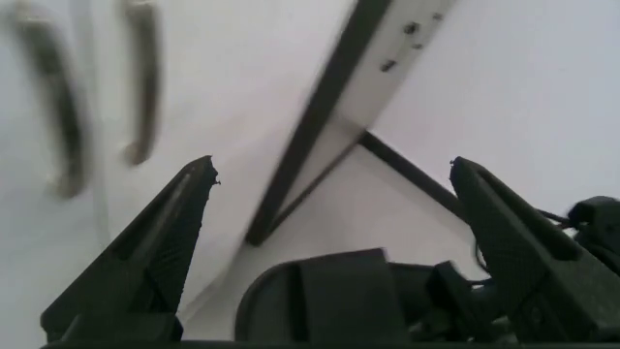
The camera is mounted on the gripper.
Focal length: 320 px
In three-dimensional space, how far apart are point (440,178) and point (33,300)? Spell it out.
One hundred twenty-seven centimetres.
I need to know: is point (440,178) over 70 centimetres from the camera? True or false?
True.
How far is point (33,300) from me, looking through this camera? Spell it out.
Twenty-three centimetres.
